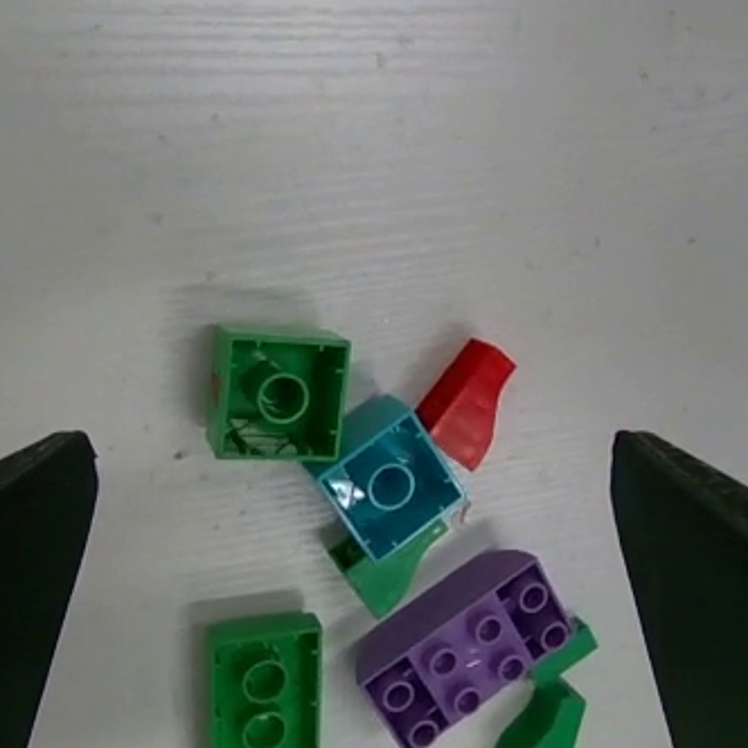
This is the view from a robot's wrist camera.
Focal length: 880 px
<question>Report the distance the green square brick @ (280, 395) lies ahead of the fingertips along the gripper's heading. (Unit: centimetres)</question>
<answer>5.3 centimetres</answer>
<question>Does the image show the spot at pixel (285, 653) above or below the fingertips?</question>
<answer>Below</answer>
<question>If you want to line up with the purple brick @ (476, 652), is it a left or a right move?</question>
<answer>Right</answer>
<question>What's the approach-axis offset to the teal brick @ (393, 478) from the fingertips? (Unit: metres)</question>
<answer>0.044 metres</answer>
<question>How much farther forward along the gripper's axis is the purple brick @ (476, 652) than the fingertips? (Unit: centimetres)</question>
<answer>1.3 centimetres</answer>
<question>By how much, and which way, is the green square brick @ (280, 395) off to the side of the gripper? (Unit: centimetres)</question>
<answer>Left by 1.9 centimetres</answer>
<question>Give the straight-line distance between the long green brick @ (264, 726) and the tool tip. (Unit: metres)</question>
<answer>0.139 metres</answer>
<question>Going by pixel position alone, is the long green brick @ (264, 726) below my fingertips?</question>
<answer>Yes</answer>
